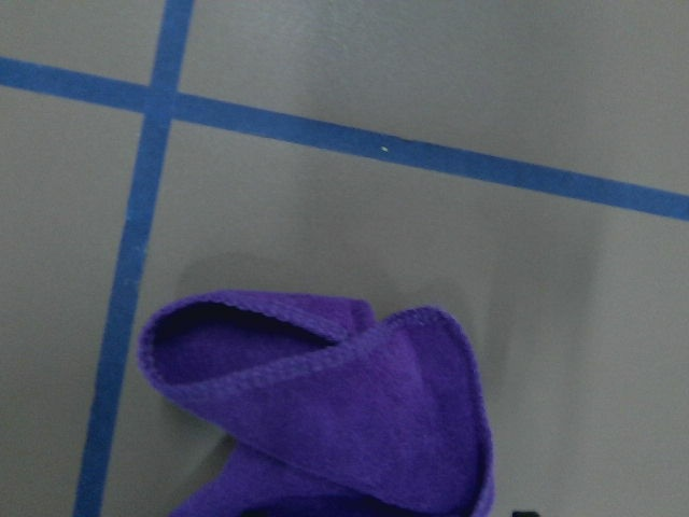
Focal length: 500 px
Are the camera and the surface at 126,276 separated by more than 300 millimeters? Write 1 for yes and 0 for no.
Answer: 0
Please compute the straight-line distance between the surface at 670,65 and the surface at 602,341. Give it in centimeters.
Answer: About 11.2 centimeters, straight-line.
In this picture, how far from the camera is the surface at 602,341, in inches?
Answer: Depth: 7.8 inches.
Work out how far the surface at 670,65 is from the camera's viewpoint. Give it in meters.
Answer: Roughly 0.195 meters from the viewpoint.
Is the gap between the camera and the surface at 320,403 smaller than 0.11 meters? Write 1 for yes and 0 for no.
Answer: 0
